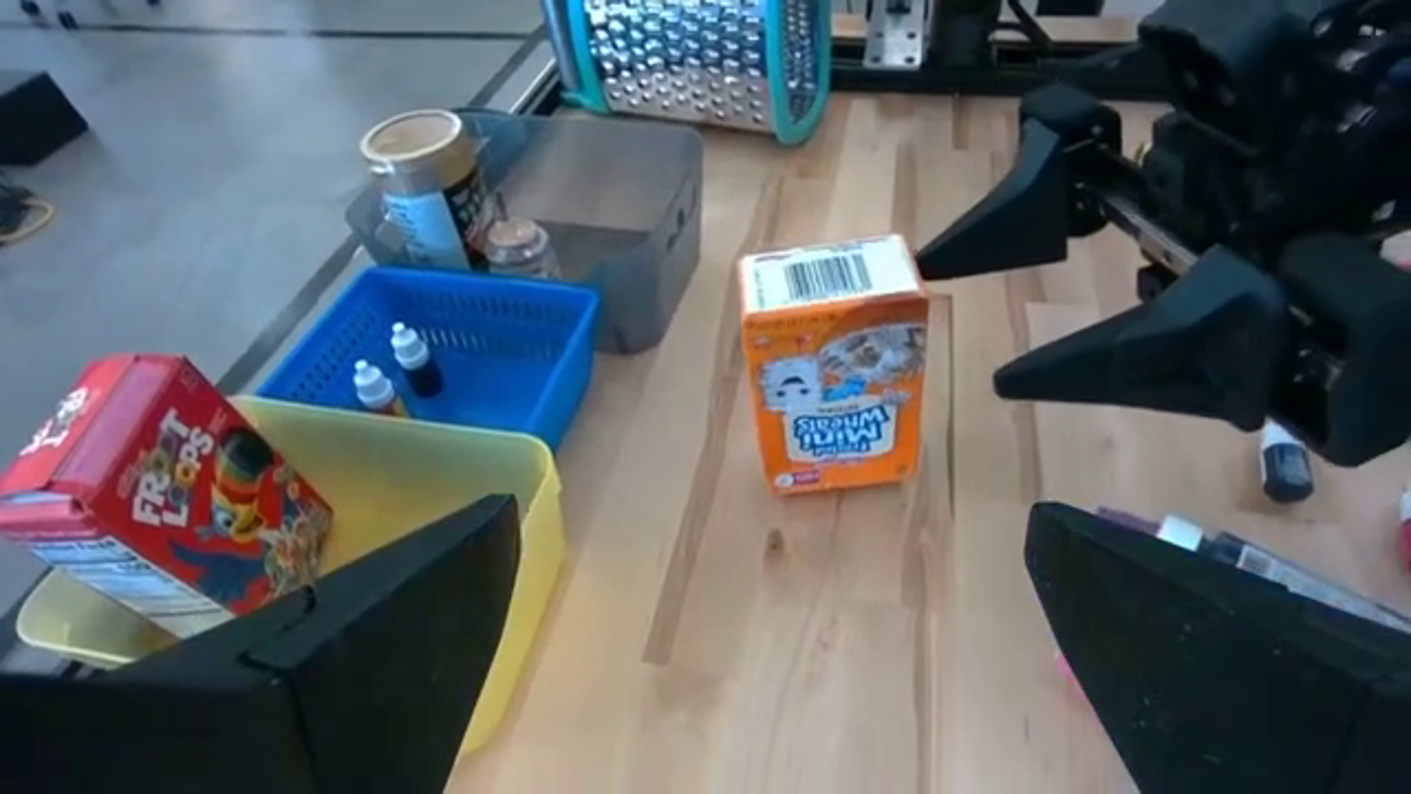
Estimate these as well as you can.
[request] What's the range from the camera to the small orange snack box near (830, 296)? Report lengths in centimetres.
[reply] 27.2 centimetres
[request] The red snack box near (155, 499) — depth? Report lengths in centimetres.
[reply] 26.3 centimetres
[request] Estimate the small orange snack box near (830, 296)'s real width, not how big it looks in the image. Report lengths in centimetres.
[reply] 7.0 centimetres
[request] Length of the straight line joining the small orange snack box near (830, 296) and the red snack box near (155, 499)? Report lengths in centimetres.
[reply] 26.4 centimetres
